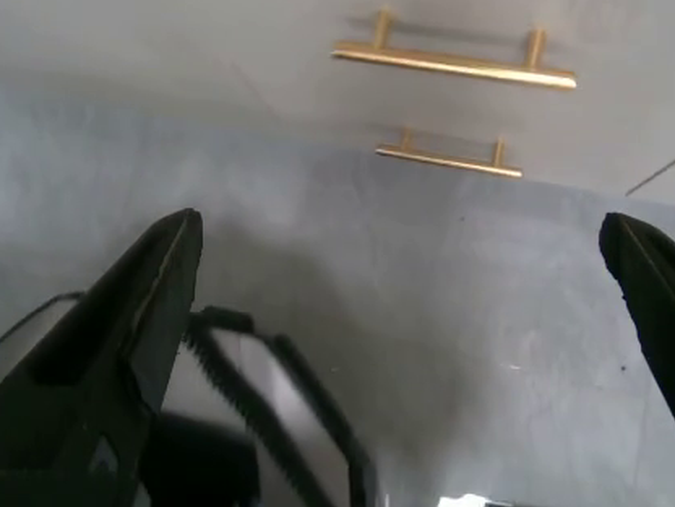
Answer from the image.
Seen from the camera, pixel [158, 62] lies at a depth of 18in.
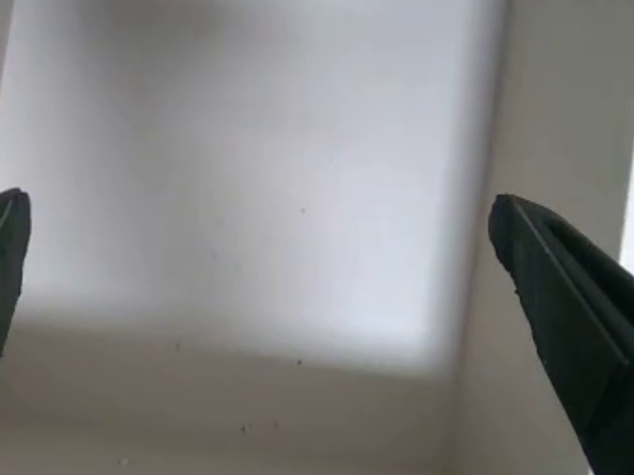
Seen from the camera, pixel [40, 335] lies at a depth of 15in.
